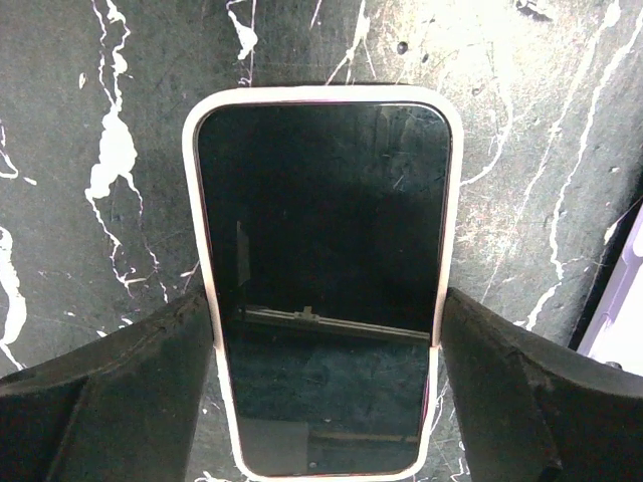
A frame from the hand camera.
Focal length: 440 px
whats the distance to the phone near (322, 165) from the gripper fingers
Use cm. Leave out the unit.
4.9
